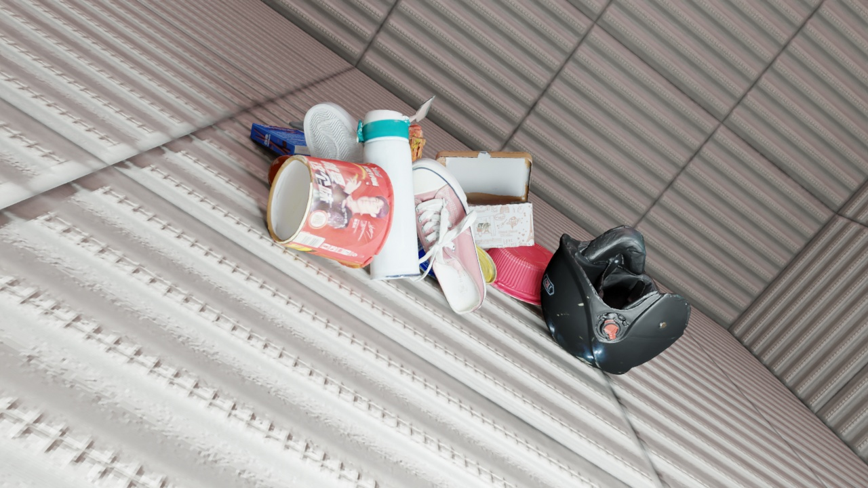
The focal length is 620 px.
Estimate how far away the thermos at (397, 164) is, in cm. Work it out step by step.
Edge pixels: (383, 110), (394, 278)
Physical size across the view ≈ 22.5 cm
Size in pixels = √((394 - 383)² + (278 - 110)²) = 168 px
Depth = focal length · physical size / size in pixels = 620 · 22.5 / 168 = 83.0 cm
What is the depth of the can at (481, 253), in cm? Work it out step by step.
Edge pixels: (418, 257), (495, 264)
Physical size across the view ≈ 12.5 cm
Size in pixels = √((495 - 418)² + (264 - 257)²) = 77 px
Depth = focal length · physical size / size in pixels = 620 · 12.5 / 77 = 100.6 cm
